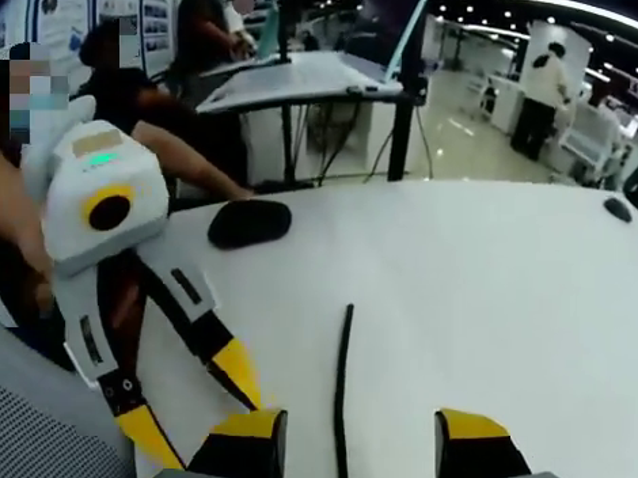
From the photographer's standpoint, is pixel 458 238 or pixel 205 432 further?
pixel 458 238

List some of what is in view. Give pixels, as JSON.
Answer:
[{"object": "cable", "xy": [340, 412]}]

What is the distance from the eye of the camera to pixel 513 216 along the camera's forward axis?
37.2 cm

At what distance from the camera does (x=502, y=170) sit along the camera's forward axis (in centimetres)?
225.5

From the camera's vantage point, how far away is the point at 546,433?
0.141 m

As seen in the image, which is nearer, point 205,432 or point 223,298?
point 205,432

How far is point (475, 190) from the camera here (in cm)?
42.1

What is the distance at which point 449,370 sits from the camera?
20.2 cm

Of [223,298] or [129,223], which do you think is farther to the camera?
[223,298]

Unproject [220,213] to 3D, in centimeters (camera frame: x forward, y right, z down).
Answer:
(32.9, -11.7, -3.2)

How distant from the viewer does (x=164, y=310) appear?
0.154 meters

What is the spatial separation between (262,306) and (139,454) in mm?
180

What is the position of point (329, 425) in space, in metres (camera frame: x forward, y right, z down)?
(0.175, 0.004, 0.133)

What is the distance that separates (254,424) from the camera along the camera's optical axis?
0.085 m

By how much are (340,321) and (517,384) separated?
0.174 m

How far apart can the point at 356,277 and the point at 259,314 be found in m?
0.101

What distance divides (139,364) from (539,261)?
0.476 m

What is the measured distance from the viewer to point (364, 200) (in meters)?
0.388
